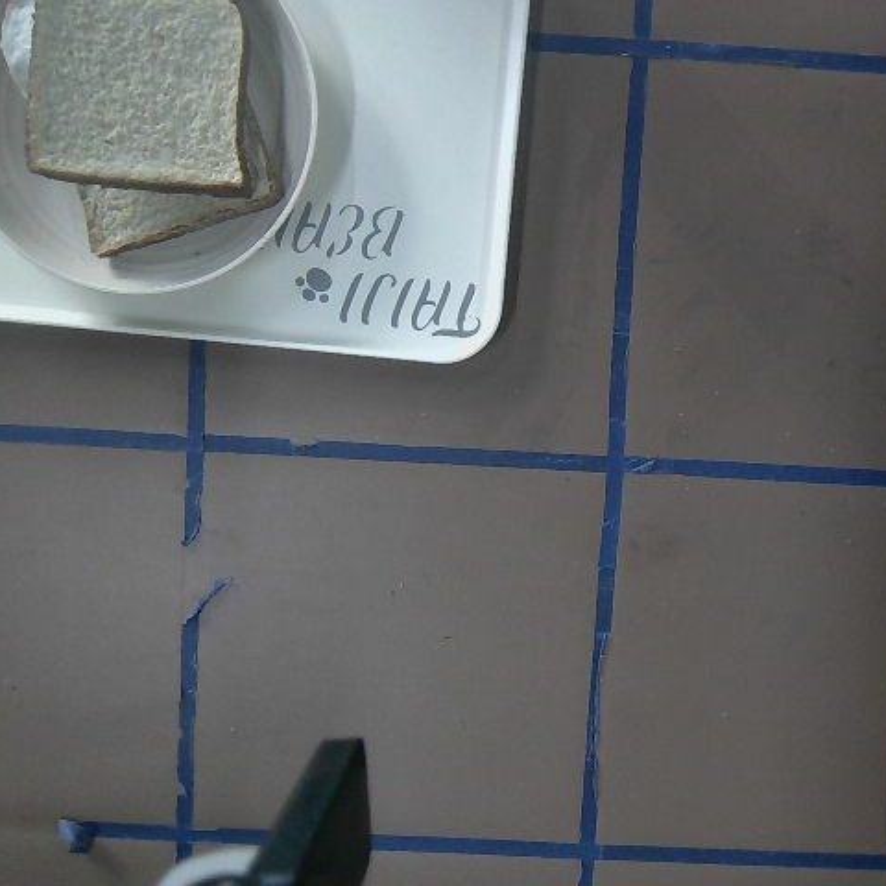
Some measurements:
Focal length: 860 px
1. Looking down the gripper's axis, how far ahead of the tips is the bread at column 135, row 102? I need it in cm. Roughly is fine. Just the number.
31
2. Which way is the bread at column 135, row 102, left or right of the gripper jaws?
left
